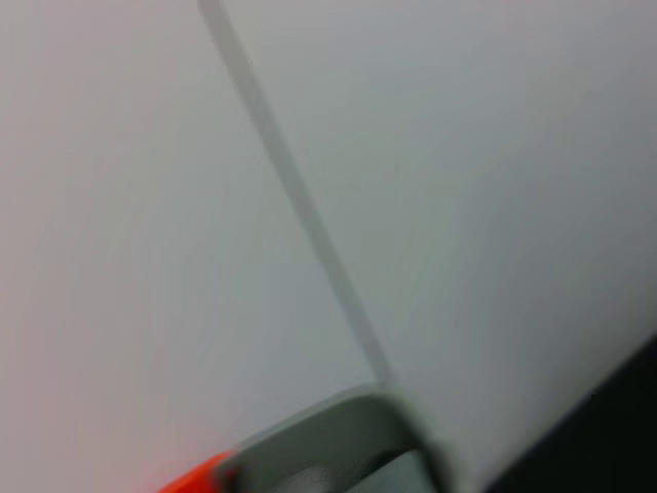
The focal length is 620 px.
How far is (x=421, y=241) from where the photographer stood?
48.6 centimetres

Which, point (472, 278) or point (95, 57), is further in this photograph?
point (472, 278)

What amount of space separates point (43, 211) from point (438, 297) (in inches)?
11.77

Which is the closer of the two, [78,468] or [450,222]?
[78,468]

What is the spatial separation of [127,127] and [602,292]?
0.472 m

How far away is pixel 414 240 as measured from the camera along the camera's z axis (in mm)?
482

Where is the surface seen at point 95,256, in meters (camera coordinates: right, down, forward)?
(-0.133, 0.004, 0.372)

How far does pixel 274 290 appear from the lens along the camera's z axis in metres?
0.432

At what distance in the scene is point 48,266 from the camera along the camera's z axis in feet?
1.185

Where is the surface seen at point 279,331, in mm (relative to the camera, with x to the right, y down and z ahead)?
(-30, 58, 441)

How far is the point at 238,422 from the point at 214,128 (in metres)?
0.202

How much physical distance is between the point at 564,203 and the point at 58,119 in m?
0.422

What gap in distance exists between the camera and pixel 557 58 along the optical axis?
518 millimetres

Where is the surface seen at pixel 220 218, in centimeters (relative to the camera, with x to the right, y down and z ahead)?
(-6.5, -2.0, 40.3)

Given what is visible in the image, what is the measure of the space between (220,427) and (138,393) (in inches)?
2.55

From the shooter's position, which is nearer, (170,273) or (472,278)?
(170,273)

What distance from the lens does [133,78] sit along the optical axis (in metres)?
0.362

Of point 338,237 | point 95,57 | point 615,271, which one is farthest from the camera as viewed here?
point 615,271

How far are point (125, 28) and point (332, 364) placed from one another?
0.266 meters

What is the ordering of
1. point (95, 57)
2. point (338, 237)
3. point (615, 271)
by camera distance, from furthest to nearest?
point (615, 271) > point (338, 237) > point (95, 57)

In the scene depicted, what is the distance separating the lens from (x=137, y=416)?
1.322 feet

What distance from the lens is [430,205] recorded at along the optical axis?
48.3 centimetres

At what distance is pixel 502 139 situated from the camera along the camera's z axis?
512mm
